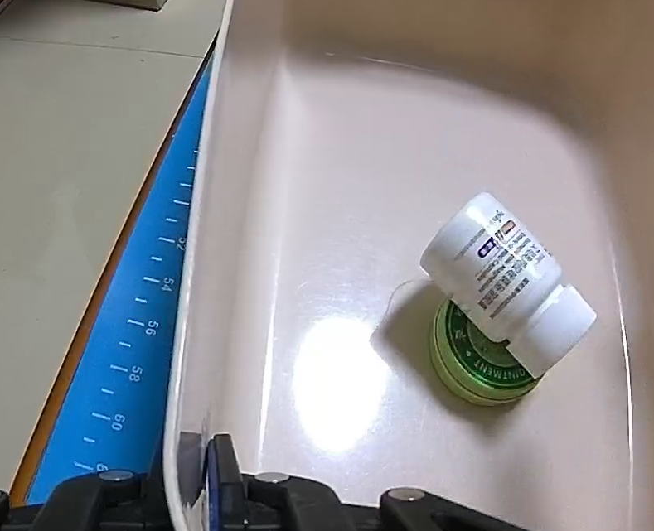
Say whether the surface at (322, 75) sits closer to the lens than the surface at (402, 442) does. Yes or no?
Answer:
no
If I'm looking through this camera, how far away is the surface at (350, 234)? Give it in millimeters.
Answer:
about 267 mm
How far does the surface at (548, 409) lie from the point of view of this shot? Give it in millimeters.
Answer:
about 240 mm
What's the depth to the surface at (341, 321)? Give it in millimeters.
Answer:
about 244 mm
